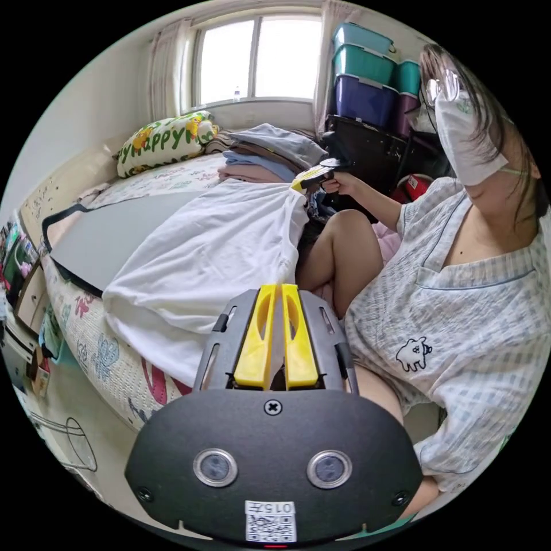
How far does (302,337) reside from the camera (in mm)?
79

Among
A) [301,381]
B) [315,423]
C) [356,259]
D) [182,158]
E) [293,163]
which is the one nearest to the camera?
[315,423]

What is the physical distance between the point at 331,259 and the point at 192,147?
167.3cm

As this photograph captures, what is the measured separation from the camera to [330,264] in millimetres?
588

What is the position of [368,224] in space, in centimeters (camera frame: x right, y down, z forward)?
(30.3, -18.5, 46.7)

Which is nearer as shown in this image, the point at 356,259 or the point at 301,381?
the point at 301,381

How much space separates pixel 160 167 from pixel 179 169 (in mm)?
568

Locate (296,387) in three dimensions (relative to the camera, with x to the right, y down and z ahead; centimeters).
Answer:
(0.8, 4.6, 6.0)

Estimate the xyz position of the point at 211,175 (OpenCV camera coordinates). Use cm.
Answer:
(-35.3, -56.4, 71.9)

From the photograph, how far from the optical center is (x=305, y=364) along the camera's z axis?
0.07 meters

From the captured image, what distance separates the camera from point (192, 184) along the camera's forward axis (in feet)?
2.12

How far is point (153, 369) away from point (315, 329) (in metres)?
0.25

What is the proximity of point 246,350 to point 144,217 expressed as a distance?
0.65m

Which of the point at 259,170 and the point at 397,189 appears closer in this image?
the point at 259,170

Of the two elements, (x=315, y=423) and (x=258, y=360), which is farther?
(x=258, y=360)

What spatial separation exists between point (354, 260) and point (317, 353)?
483 mm

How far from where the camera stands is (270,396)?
0.05 metres

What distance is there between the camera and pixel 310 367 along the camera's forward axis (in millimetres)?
65

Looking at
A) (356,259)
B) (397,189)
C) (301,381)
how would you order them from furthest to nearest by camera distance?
(397,189) > (356,259) > (301,381)

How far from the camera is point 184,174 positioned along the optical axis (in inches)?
30.71

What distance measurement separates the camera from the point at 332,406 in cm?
4.5

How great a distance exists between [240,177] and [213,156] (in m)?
0.91

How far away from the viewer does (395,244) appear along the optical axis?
54.0cm
